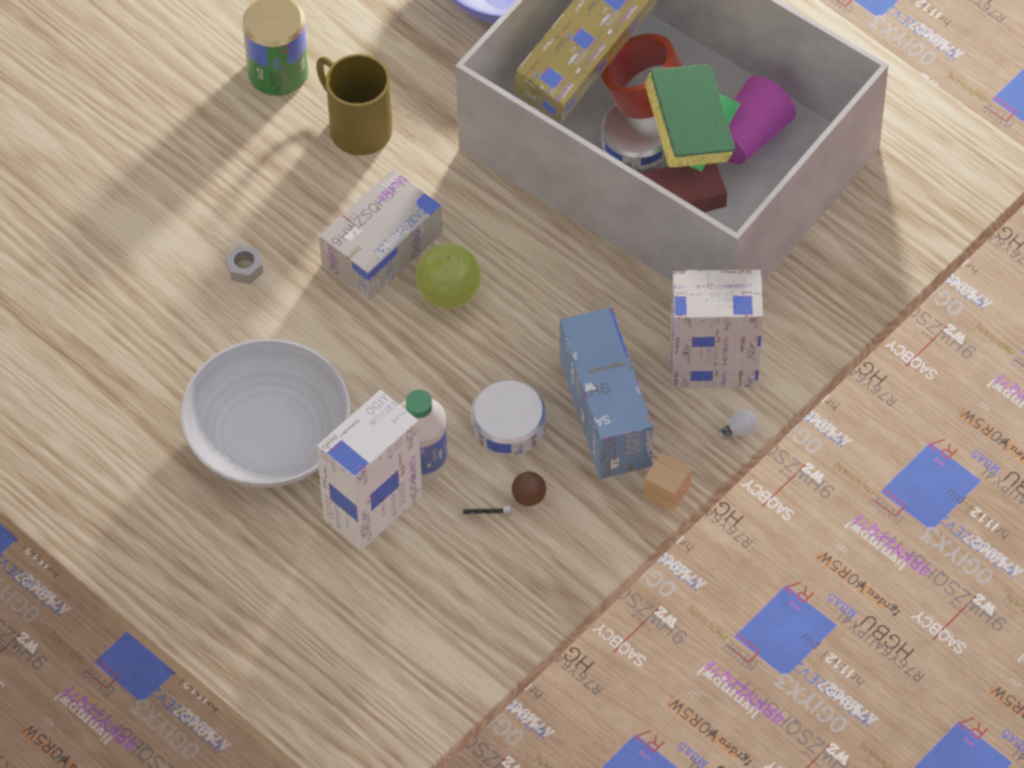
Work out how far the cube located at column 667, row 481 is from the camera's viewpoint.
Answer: 5.0 m
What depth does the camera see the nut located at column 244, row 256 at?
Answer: 5.2 m
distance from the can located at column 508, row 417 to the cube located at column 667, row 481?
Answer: 0.2 m
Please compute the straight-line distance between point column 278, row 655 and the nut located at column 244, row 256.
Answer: 0.5 m
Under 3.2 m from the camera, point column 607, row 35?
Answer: no
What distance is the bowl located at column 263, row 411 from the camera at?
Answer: 5.1 m
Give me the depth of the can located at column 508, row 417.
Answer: 5.0 m
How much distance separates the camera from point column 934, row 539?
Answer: 5.9 m
